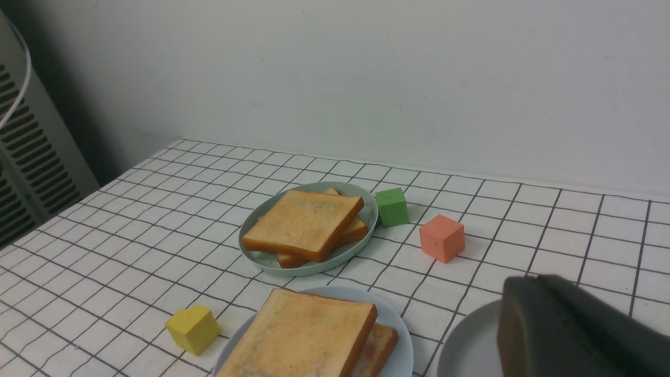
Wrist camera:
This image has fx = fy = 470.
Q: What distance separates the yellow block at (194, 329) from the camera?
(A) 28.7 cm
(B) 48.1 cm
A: B
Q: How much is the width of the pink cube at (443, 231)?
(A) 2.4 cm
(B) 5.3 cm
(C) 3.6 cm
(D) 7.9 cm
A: B
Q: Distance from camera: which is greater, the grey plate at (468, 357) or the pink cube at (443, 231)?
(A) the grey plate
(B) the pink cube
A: B
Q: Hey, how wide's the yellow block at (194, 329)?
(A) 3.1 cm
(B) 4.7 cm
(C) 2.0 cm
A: B
